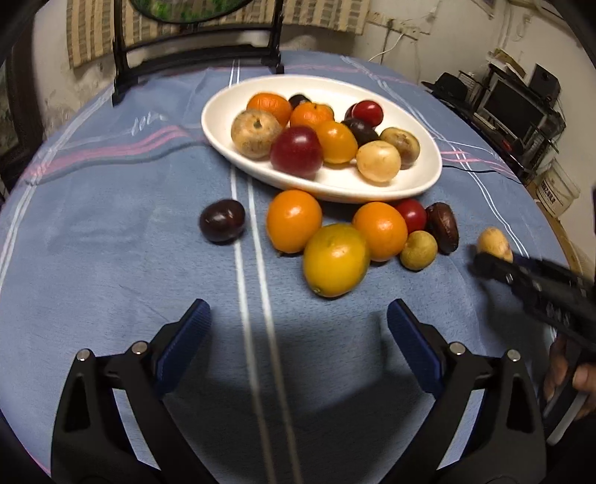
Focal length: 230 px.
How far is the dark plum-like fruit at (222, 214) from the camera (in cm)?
14.4
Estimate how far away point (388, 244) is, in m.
0.132
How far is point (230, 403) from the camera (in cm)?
9.1
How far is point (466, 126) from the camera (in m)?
0.377
